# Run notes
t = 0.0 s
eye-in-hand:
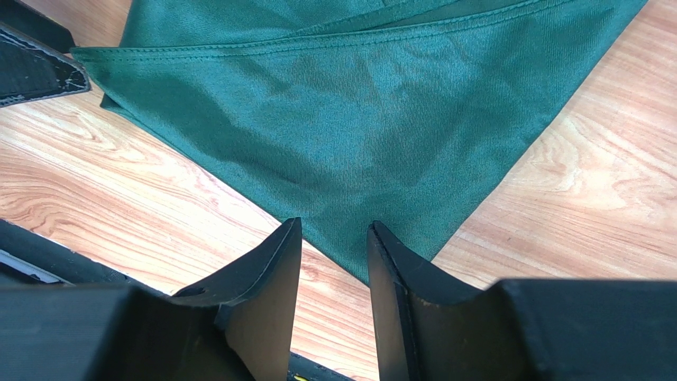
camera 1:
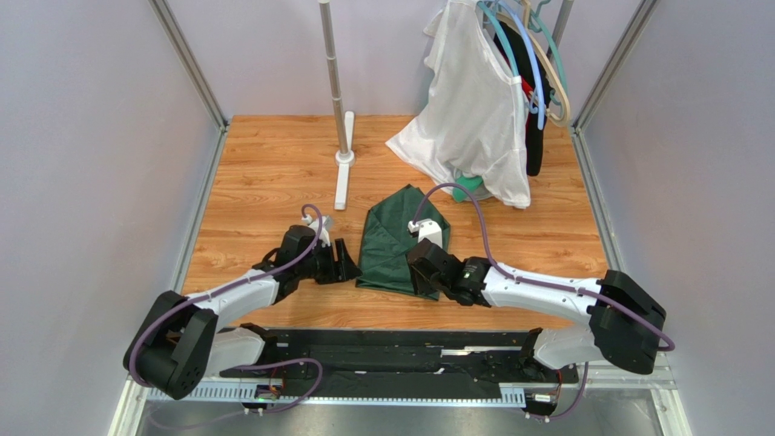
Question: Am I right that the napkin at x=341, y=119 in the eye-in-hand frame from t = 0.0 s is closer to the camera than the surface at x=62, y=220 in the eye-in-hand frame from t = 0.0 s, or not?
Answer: yep

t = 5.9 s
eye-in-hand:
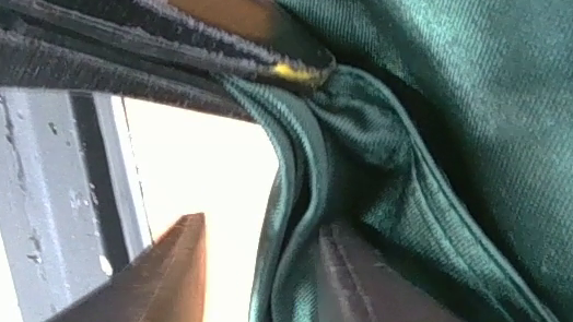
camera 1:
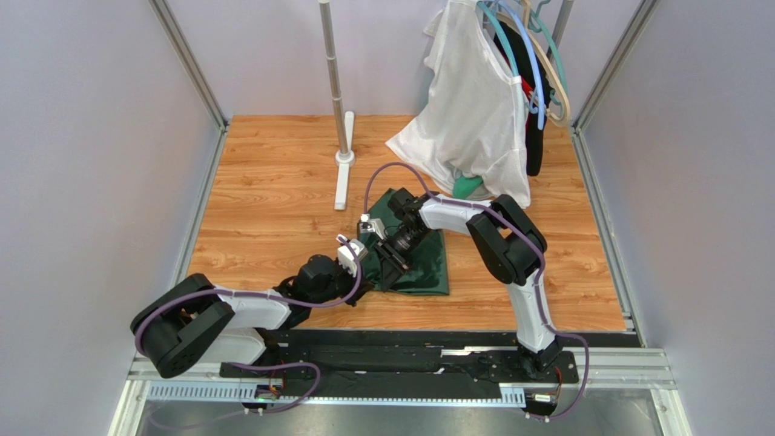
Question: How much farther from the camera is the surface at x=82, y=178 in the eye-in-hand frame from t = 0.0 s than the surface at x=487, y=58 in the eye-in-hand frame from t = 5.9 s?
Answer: 11.1 cm

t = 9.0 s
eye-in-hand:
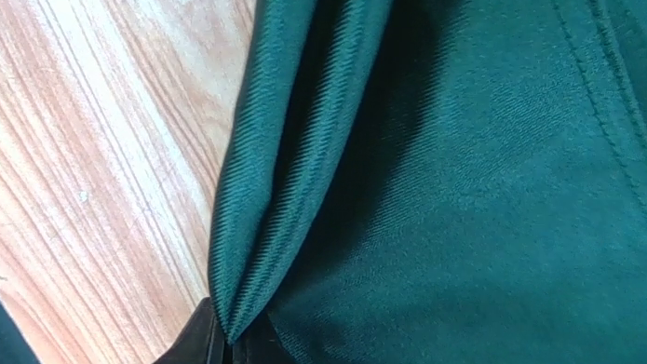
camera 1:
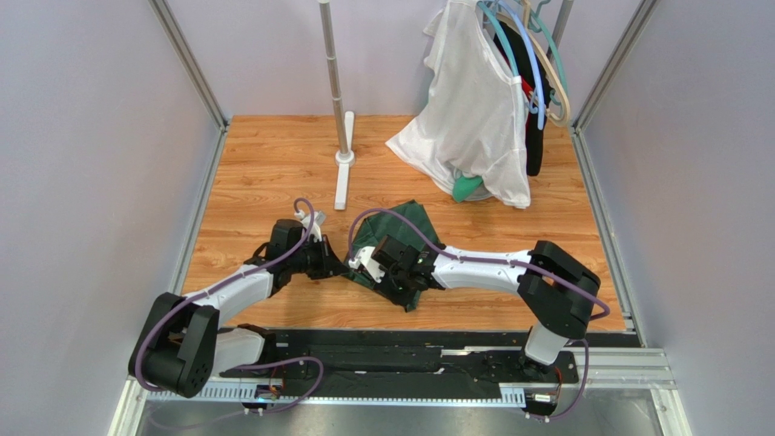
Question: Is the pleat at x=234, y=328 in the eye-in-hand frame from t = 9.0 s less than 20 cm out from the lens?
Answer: yep

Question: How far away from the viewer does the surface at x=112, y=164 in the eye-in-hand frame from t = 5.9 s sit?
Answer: 26.1 cm

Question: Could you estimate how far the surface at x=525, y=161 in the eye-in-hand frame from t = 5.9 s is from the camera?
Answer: 10.9 cm

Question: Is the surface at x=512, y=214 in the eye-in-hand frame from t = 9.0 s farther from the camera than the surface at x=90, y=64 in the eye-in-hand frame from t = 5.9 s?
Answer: yep

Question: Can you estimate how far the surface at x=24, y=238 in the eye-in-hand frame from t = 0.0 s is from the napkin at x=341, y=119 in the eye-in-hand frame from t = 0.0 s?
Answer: 23.8 cm

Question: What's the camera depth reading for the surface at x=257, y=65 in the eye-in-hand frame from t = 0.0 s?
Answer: 18.9 cm

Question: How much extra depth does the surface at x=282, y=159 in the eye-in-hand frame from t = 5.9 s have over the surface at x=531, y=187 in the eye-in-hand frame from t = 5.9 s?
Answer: 2.3 cm

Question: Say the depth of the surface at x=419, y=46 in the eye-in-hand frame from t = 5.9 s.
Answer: 11.6 cm

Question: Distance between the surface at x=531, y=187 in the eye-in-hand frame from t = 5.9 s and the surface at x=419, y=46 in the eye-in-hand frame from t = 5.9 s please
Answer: 2.9 cm

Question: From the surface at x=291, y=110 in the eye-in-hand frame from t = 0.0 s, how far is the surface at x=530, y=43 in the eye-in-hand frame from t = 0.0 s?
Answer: 12.8 cm

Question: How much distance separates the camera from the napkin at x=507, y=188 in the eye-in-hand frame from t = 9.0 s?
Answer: 14.4 cm

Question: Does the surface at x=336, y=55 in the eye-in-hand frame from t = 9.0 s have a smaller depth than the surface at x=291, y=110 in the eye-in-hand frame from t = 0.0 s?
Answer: yep

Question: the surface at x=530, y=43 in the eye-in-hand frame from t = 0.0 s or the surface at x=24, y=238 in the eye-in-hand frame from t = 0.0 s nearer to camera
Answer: the surface at x=530, y=43 in the eye-in-hand frame from t = 0.0 s

